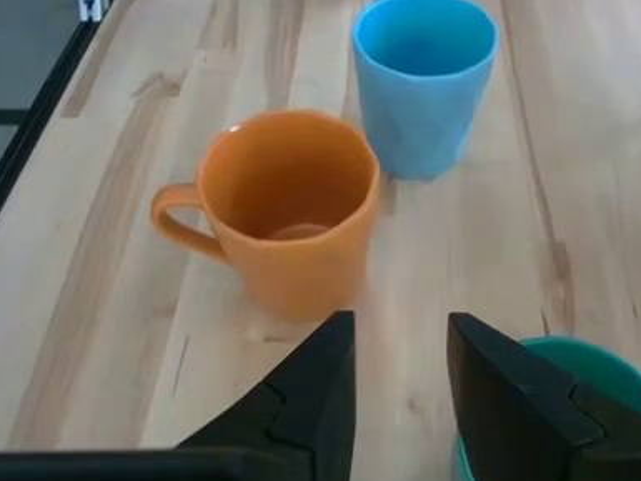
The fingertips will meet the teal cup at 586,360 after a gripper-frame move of 7.4 centimeters to the right, 5.8 centimeters down and 8.1 centimeters forward.
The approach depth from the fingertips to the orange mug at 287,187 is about 20.4 centimeters.
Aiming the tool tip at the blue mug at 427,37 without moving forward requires 3.1 centimeters to the right and 5.9 centimeters up.
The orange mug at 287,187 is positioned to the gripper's left.
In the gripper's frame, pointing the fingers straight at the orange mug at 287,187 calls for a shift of 5.5 centimeters to the left and 2.2 centimeters down.
